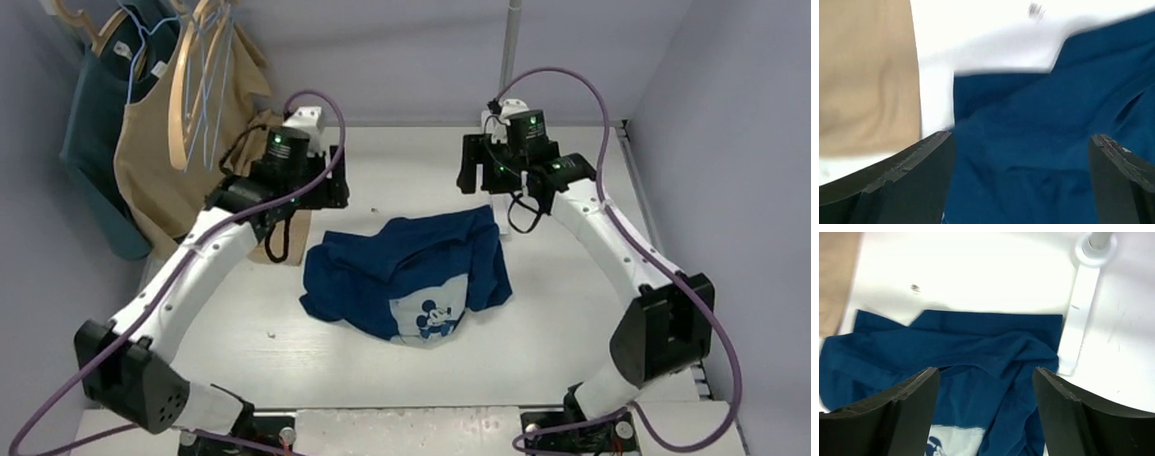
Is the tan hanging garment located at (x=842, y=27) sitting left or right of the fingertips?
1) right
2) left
2) left

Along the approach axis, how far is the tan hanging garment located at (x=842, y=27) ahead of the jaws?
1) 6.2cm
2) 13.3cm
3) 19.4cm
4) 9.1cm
3) 19.4cm

